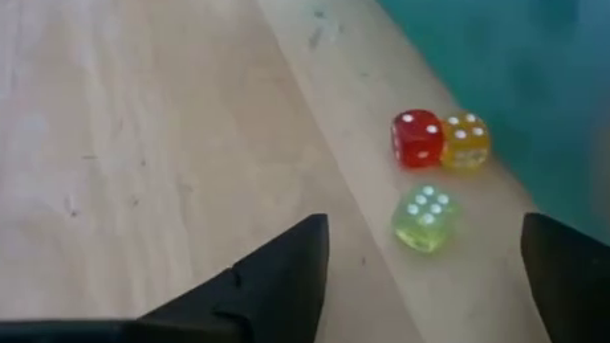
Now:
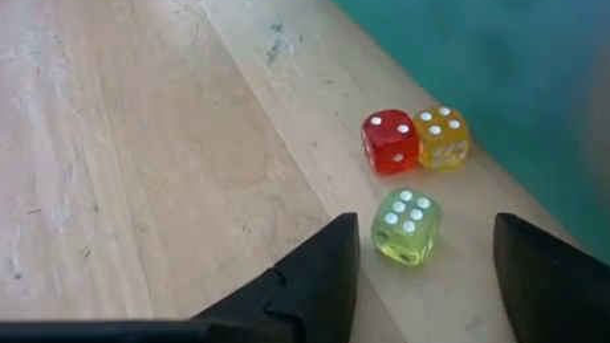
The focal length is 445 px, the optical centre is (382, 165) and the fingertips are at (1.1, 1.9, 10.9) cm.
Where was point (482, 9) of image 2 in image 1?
[517, 39]
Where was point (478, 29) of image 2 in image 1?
[511, 54]
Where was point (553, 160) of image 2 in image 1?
[564, 178]
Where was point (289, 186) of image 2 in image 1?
[320, 167]
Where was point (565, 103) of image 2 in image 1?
[580, 133]
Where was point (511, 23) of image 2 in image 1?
[541, 56]
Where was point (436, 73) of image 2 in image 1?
[467, 83]
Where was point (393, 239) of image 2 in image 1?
[411, 228]
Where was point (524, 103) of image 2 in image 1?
[544, 125]
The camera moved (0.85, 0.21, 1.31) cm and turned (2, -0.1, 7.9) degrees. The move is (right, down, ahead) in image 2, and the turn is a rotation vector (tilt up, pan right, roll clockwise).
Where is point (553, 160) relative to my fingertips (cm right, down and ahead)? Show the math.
Match in image 1: (564, 178)
Lens distortion: small
With the camera's turn undone = (564, 178) rotated by (-2, 0.1, -7.9) degrees = (566, 168)
Disparity in x = 566 - 553 = 13 px
Pixels from centre = 566 - 382 = 184 px
Depth = (focal length * move right - pixels from centre * move ahead) / disparity = (445 * 0.85 - 184 * 1.31) / 13 = (378.25 - 241.04) / 13 = 137.21 / 13 = 10.6 cm
Right of the camera = (x - centre x) * depth / focal length = (553 - 382) * 10.6 / 445 = 4.1 cm
Down from the camera = (y - centre y) * depth / focal length = (160 - 165) * 10.6 / 445 = -0.1 cm
From the fingertips = (right, down, depth) - fingertips = (4.1, -0.1, 10.6) - (1.1, 1.9, 10.9) = (3.0, -2.0, -0.3) cm
Between the fingers? no
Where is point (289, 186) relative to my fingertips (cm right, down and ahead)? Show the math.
Match in image 1: (320, 167)
Lens distortion: small
With the camera's turn undone = (320, 167) rotated by (-2, 0.1, -7.9) degrees = (323, 191)
Disparity in x = 323 - 289 = 34 px
Pixels from centre = 323 - 382 = -59 px
Depth = (focal length * move right - pixels from centre * move ahead) / disparity = (445 * 0.85 - (-59) * 1.31) / 34 = (378.25 - (-77.29)) / 34 = 455.54 / 34 = 13.4 cm
Right of the camera = (x - centre x) * depth / focal length = (289 - 382) * 13.4 / 445 = -2.8 cm
Down from the camera = (y - centre y) * depth / focal length = (186 - 165) * 13.4 / 445 = 0.6 cm
From the fingertips = (right, down, depth) - fingertips = (-2.8, 0.6, 13.4) - (1.1, 1.9, 10.9) = (-3.9, -1.3, 2.5) cm
Between the fingers? no
